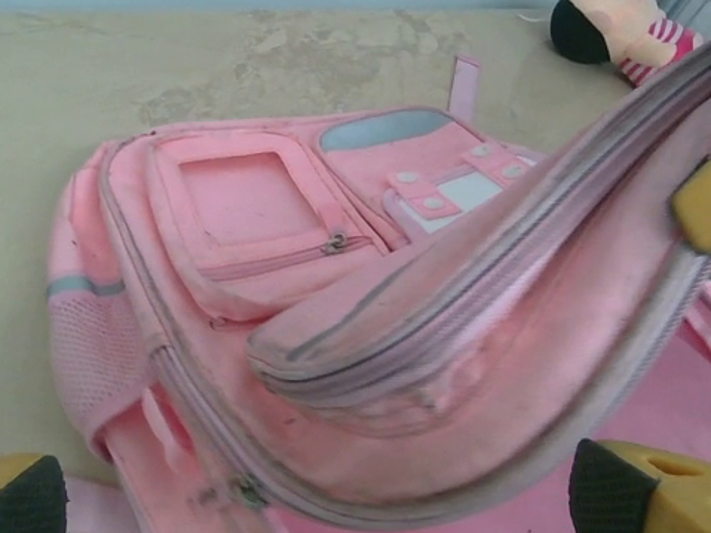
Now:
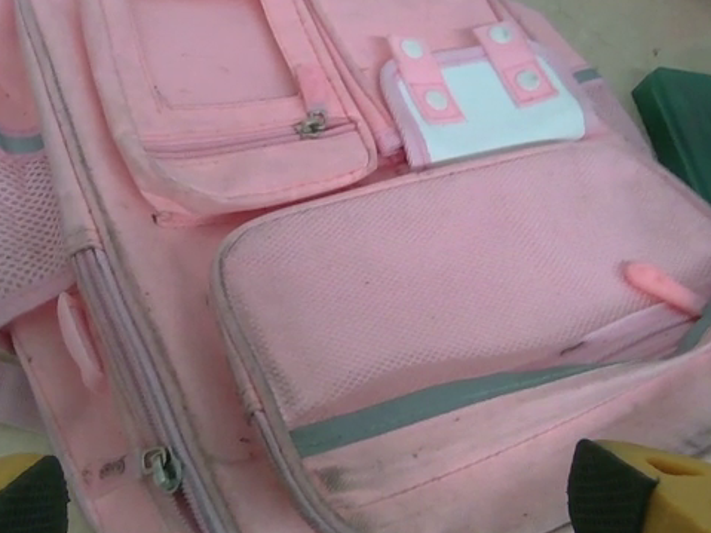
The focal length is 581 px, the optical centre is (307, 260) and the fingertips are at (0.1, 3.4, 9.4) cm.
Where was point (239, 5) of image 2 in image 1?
[267, 169]
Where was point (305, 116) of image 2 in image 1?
[327, 239]
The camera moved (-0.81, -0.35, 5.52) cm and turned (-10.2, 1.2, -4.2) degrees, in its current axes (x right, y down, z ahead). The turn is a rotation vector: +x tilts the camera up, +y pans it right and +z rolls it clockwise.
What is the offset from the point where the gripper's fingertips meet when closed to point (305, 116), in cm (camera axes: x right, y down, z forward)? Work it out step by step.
In image 1: (327, 239)
Lens distortion: small
Without the rotation = (327, 239) rotated by (10.2, -1.2, 4.2) degrees = (320, 135)
Parallax in y = 135 - 116 = 19 px
Pixels from centre = 135 - 260 = -125 px
Depth = (focal length * move down - pixels from centre * move ahead) / parallax = (581 * (-0.35) - (-125) * 5.52) / 19 = (-203.35 - (-690)) / 19 = 486.65 / 19 = 25.6 cm
Right of the camera = (x - centre x) * depth / focal length = (305 - 307) * 25.6 / 581 = -0.1 cm
Down from the camera = (y - centre y) * depth / focal length = (116 - 260) * 25.6 / 581 = -6.3 cm
From the fingertips = (right, down, depth) - fingertips = (-0.1, -6.3, 25.6) - (0.1, 3.4, 9.4) = (-0.2, -9.7, 16.2) cm
Is that point where the fingertips would close? no
